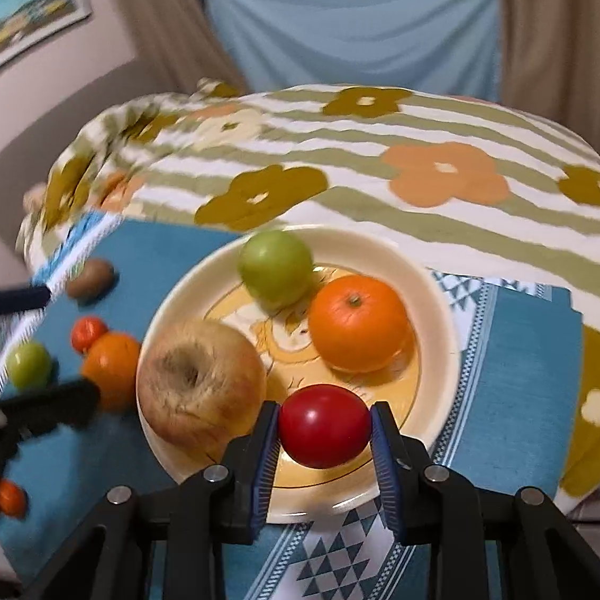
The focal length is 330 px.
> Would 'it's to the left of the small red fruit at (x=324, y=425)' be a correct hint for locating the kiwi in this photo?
Yes.
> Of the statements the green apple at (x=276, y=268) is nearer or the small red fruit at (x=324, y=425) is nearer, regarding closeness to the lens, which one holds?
The small red fruit is nearer.
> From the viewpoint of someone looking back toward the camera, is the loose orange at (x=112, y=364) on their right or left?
Right.
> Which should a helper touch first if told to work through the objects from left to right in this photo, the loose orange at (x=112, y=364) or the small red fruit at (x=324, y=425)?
The loose orange.
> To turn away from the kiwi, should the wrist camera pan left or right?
Right.
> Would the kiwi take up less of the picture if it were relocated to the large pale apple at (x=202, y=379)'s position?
No.
